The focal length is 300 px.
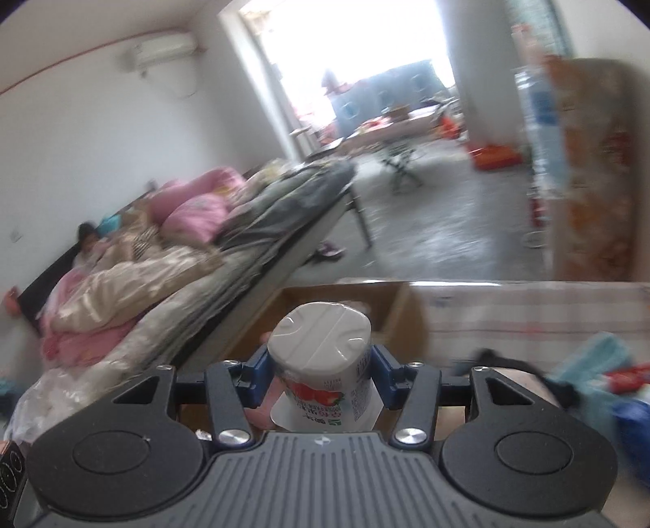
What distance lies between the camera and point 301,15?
2.576 metres

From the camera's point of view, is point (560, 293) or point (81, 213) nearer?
point (560, 293)

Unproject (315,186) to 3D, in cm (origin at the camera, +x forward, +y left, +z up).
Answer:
(121.2, 3.9, 36.7)

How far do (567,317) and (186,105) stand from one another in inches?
132.74

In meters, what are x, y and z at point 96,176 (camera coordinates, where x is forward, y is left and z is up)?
(1.942, 1.938, 0.844)

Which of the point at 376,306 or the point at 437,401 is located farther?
the point at 376,306

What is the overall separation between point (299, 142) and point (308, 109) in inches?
23.77

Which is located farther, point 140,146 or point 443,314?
point 140,146

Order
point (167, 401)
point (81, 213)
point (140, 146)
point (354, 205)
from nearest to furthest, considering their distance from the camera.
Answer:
point (167, 401) → point (354, 205) → point (81, 213) → point (140, 146)

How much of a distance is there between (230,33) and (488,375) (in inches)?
138.53

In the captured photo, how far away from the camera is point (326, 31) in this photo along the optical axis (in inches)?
105.12

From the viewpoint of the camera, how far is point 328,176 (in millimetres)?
1275

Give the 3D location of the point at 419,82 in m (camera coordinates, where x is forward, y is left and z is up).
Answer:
(2.934, -1.111, 2.279)

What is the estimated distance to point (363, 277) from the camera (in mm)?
1465

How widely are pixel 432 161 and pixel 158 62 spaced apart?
291.0 centimetres

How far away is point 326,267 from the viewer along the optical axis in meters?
1.670

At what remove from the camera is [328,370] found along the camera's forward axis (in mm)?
102

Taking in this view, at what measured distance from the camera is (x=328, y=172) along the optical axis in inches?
50.89

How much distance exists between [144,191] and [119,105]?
2.992ft

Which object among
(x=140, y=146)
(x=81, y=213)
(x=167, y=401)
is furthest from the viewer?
(x=140, y=146)

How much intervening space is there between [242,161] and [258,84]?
903 millimetres

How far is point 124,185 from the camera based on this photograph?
2.165 m

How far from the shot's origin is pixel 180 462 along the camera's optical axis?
0.150ft
